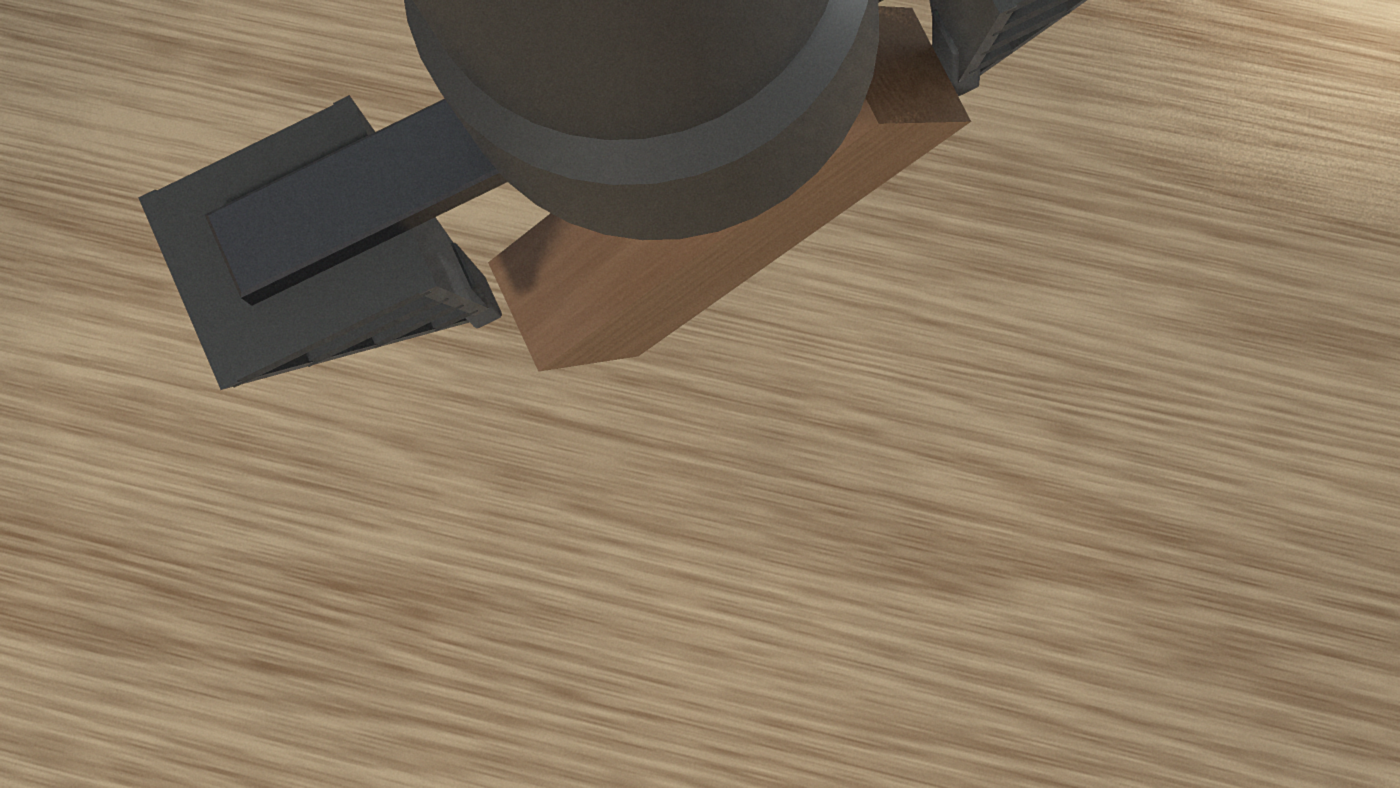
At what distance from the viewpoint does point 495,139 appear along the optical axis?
0.26 metres

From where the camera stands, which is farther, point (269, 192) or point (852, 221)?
point (852, 221)

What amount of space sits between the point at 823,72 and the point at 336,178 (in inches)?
2.90

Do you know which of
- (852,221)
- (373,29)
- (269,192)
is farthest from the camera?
(373,29)

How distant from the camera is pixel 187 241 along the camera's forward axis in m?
0.30

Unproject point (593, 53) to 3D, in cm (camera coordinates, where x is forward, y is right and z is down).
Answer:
(22.4, -1.1, -3.4)

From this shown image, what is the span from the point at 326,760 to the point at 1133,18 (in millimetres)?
359

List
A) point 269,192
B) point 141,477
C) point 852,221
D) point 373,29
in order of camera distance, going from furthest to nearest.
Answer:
point 373,29 > point 852,221 > point 141,477 > point 269,192

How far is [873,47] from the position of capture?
0.28 m

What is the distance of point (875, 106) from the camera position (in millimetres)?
337

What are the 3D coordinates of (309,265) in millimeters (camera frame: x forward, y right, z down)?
(296, -52, -17)

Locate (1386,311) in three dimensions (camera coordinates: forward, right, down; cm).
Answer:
(66.9, 20.6, -2.5)

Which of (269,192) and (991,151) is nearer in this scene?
(269,192)

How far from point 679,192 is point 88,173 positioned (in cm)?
47.8

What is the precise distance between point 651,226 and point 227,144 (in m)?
0.46

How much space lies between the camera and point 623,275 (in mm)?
368

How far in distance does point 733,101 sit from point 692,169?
0.47 inches

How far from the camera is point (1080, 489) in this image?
635 mm

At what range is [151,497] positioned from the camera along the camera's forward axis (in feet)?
2.08

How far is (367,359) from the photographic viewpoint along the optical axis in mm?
661

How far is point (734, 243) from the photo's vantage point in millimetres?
362

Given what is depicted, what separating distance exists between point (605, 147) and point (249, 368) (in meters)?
0.07

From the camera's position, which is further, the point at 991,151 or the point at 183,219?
the point at 991,151
